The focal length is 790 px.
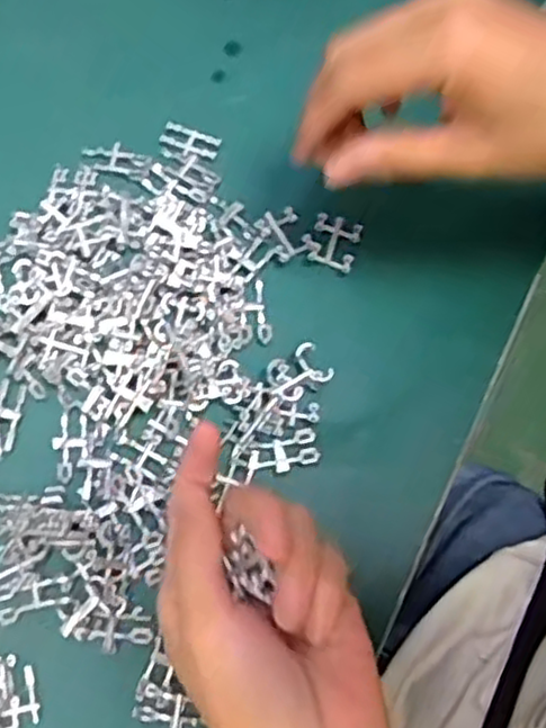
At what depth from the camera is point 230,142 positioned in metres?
0.42

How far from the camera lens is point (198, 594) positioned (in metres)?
0.26

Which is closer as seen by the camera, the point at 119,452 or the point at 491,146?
the point at 491,146

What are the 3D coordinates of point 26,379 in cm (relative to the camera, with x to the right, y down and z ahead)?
(-11.6, 0.8, 36.0)

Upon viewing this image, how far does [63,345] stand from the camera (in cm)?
36.4

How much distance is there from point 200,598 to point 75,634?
0.306ft

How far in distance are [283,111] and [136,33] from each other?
9.1 cm

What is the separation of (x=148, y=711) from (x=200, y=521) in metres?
0.10

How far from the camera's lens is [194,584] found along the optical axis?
0.26 m

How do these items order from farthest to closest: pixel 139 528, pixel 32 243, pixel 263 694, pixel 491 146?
1. pixel 32 243
2. pixel 139 528
3. pixel 491 146
4. pixel 263 694

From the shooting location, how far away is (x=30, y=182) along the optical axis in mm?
393

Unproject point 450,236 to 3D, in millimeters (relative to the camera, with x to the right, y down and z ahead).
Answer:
(86, -60, 401)

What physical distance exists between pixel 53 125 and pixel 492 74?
22.7 cm

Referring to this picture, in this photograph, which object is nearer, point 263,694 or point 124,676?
point 263,694

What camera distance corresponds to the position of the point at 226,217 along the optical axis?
0.40 metres

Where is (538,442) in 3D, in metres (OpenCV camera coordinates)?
(0.378, 0.118, 1.162)

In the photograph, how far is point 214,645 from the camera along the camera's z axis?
0.815 ft

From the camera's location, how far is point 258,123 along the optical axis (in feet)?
1.39

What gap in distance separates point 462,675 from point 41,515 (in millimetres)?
230

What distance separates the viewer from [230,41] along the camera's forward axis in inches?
17.40

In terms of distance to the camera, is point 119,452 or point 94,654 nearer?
point 94,654

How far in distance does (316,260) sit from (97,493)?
155 mm

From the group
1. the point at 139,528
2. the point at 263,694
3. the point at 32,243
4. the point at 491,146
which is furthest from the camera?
the point at 32,243
